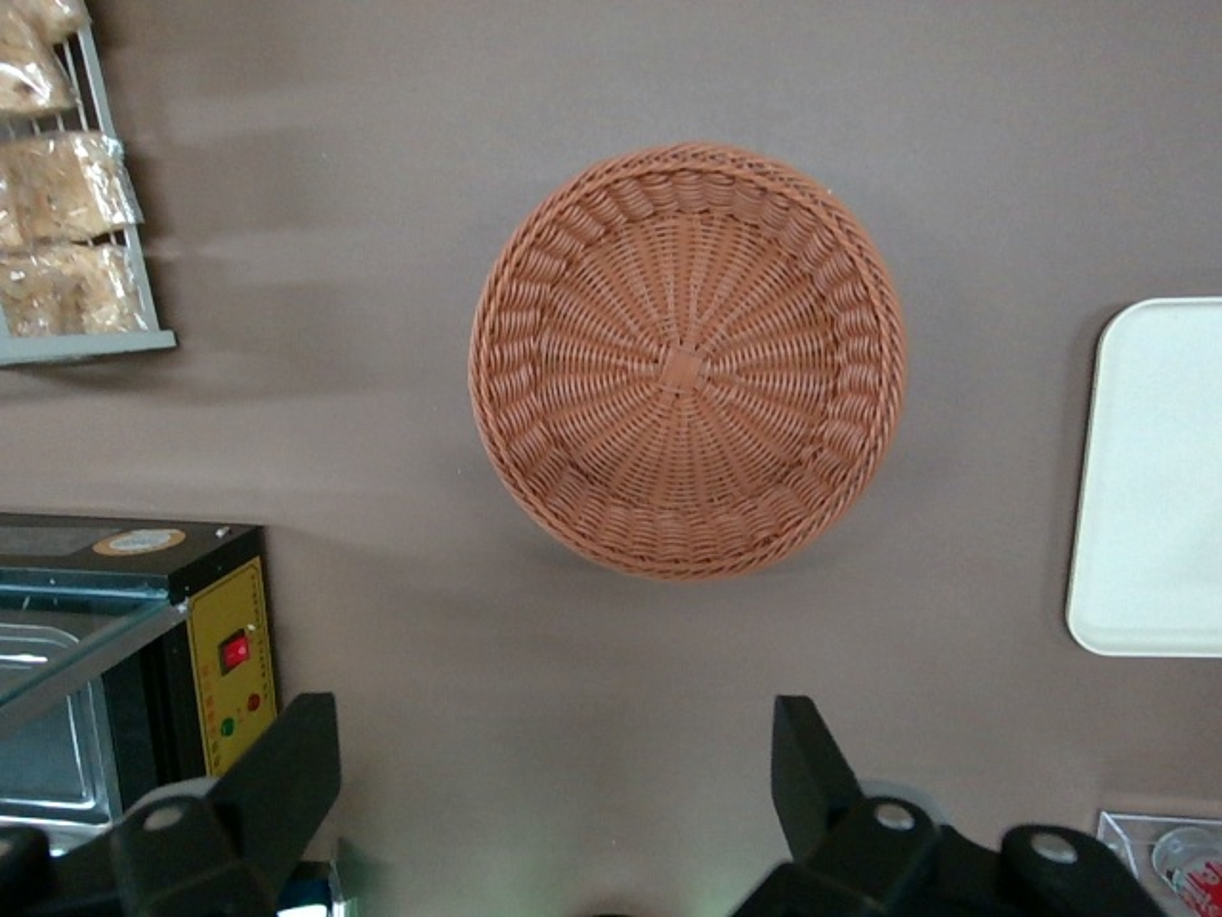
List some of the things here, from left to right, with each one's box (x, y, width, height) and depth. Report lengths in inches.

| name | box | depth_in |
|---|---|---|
| packaged bread | [0, 132, 139, 111] | 20.5 |
| packaged bread | [0, 254, 78, 84] | 20.9 |
| gray metal rack | [0, 27, 176, 340] | 20.8 |
| black toaster oven | [0, 514, 277, 338] | 19.6 |
| packaged bread | [36, 245, 113, 89] | 21.1 |
| round wicker basket | [470, 143, 435, 436] | 21.2 |
| white rectangular tray | [1067, 298, 155, 359] | 21.6 |

